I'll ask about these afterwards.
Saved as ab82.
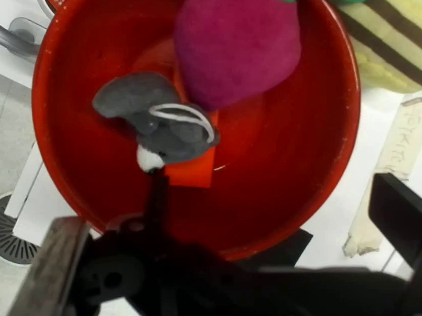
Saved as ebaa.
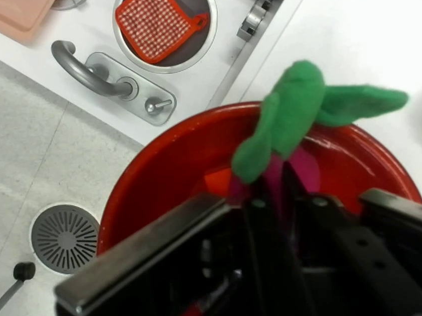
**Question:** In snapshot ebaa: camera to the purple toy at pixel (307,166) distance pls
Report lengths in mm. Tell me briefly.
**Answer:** Looks like 179 millimetres.

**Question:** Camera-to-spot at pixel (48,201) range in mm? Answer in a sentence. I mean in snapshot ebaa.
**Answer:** I'd say 1164 millimetres.

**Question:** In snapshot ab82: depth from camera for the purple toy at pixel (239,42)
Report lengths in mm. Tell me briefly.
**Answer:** Somewhere near 164 millimetres.

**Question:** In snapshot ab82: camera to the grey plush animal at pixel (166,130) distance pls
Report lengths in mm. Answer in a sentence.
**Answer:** I'd estimate 189 millimetres.

